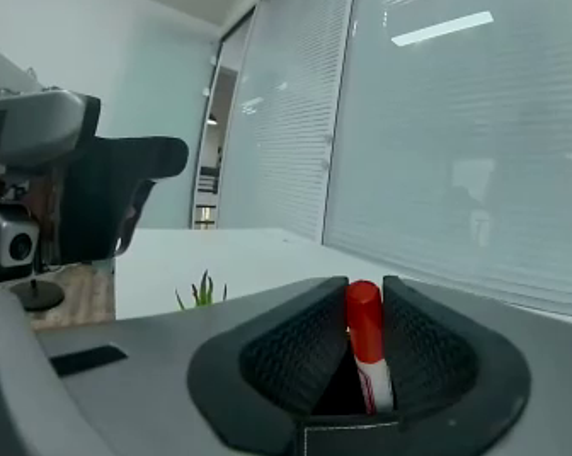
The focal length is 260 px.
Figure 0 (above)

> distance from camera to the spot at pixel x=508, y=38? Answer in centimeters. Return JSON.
{"answer_cm": 32.8}
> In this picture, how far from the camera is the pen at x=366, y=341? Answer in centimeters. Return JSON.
{"answer_cm": 11.2}
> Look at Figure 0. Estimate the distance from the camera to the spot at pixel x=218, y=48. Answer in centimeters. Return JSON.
{"answer_cm": 226.9}
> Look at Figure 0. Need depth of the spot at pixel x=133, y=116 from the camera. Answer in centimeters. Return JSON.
{"answer_cm": 215.3}
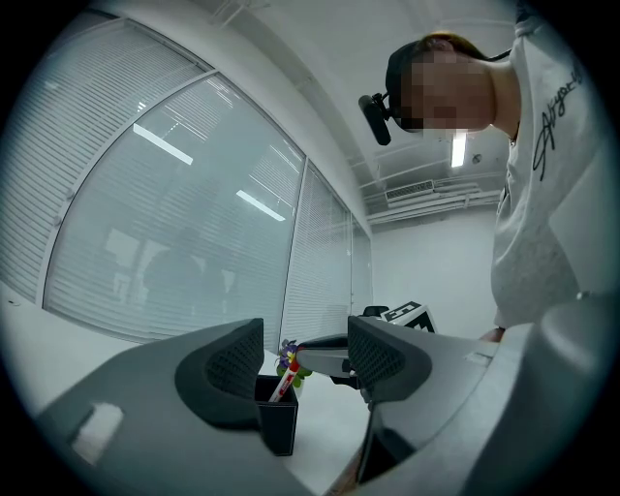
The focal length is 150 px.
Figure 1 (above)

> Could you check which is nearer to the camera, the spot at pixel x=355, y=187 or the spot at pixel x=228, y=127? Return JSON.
{"answer": "spot at pixel x=228, y=127"}
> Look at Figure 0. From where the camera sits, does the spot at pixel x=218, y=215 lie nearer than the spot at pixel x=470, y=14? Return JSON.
{"answer": false}
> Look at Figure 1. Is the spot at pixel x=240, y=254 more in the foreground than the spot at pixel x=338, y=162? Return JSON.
{"answer": true}
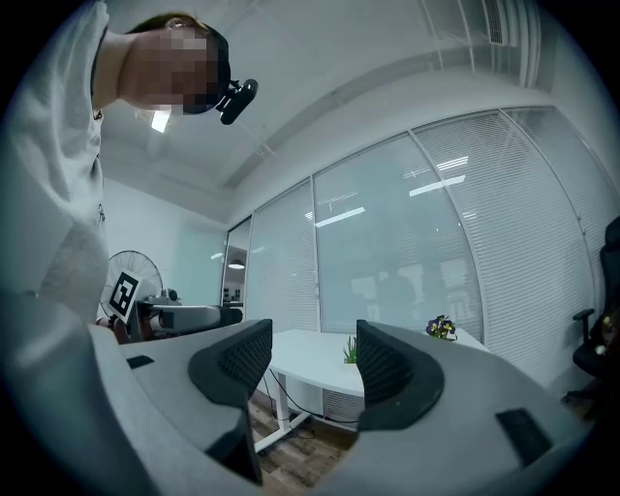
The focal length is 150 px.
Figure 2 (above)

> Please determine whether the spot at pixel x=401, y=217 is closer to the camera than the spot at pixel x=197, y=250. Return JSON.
{"answer": true}
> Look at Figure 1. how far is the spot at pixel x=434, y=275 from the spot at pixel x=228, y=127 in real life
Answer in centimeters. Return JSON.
{"answer_cm": 337.1}
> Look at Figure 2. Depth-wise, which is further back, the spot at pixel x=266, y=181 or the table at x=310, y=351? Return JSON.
{"answer": "spot at pixel x=266, y=181"}
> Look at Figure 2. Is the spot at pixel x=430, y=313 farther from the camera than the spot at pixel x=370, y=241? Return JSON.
{"answer": false}
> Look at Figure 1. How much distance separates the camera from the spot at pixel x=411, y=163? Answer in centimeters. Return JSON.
{"answer_cm": 214.0}
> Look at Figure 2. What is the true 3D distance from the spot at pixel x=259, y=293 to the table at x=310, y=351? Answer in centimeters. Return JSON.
{"answer_cm": 108.0}
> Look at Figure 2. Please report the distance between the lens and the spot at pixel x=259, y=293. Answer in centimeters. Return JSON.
{"answer_cm": 155.5}
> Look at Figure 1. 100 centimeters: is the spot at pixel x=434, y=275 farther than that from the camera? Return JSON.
{"answer": true}
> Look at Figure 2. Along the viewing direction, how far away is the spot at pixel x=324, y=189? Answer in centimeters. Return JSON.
{"answer_cm": 138.4}
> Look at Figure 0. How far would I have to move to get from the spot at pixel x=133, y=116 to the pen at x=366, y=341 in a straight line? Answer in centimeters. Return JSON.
{"answer_cm": 268.3}
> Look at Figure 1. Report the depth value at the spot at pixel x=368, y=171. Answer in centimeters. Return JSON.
{"answer_cm": 252.0}
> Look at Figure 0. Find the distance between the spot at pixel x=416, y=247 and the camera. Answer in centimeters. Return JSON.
{"answer_cm": 62.4}
